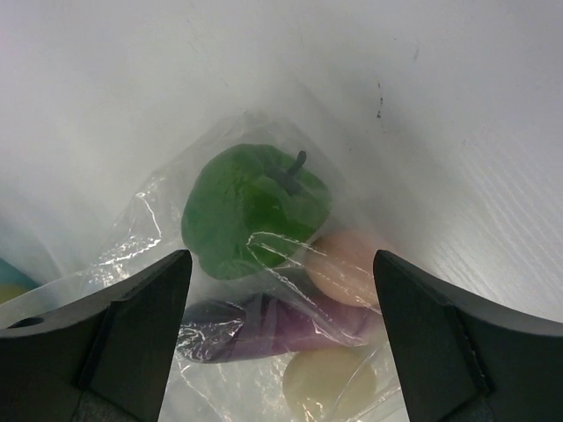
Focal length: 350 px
Which is nearer in depth, the purple eggplant @ (264, 325) or the green pepper @ (251, 211)? The green pepper.
Estimate the distance between the camera and point (457, 333). 8.0cm.
In this picture, how far from the camera is point (154, 32)? 27.9cm.
What is the depth value of point (193, 396)? 28.6cm.
Range to point (480, 52)? 20.9cm.
Tell me the distance from the viewpoint to point (517, 249). 20.8cm.
